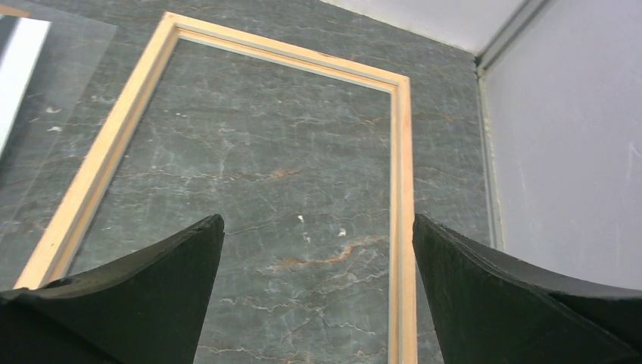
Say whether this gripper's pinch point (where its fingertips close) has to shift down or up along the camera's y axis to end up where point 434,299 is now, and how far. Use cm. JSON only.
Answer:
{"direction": "down", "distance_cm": 2.7}

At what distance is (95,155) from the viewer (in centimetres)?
30.9

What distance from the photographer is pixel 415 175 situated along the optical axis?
41.4cm

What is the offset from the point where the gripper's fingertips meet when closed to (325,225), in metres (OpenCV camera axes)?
(0.008, 0.029, 0.205)

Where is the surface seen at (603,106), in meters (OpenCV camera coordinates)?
(0.311, -0.084, 0.354)

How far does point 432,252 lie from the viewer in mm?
124

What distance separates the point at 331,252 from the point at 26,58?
0.374 metres

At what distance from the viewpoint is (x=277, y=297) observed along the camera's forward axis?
0.310 metres

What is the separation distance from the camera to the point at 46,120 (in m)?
0.334

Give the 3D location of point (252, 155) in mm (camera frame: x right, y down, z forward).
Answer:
(-76, -32, 373)

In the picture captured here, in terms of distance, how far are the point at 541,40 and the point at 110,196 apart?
1.945 feet

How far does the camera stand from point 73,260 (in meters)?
0.283

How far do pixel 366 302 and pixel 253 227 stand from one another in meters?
0.136

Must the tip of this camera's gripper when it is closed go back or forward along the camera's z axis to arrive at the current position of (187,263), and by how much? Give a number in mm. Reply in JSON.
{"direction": "back", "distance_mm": 40}

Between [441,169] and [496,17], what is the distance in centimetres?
31.1

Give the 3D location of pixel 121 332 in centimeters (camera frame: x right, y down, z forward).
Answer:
(-4.5, 3.4, 7.4)

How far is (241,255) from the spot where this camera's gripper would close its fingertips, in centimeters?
19.4

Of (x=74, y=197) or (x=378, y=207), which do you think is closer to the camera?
(x=74, y=197)

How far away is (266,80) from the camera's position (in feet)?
1.403

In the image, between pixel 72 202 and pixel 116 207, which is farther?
pixel 116 207

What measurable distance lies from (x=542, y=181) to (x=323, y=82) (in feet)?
1.018

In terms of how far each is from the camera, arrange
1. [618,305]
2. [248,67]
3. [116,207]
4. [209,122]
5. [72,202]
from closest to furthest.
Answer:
[618,305] < [72,202] < [116,207] < [209,122] < [248,67]

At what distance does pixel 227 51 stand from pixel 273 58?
0.202ft

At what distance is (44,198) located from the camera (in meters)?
0.300

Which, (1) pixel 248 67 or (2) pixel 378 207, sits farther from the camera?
(1) pixel 248 67

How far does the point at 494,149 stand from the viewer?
0.489 m

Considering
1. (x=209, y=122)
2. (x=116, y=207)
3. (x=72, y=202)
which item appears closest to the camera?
(x=72, y=202)
